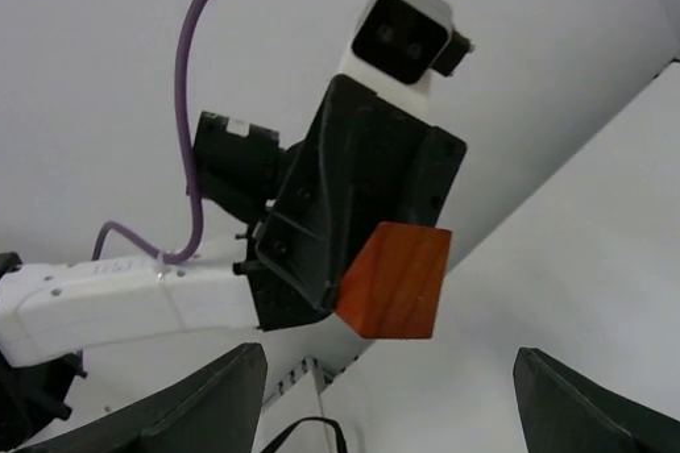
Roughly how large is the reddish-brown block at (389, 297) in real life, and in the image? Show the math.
True size ~ 4.1 cm
Endpoints: (382, 338), (403, 224)
Size in pixels = sqrt((403 - 382)**2 + (338 - 224)**2) = 116 px
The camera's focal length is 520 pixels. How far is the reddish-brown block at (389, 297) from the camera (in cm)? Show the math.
Distance from the camera = focal length * true size / size in pixels = 520 * 4.1 / 116 = 18.4 cm
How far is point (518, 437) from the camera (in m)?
0.528
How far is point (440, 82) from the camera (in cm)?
74.3
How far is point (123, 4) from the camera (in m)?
0.608
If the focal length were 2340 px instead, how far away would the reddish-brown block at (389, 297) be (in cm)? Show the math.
Distance from the camera = focal length * true size / size in pixels = 2340 * 4.1 / 116 = 82.7 cm
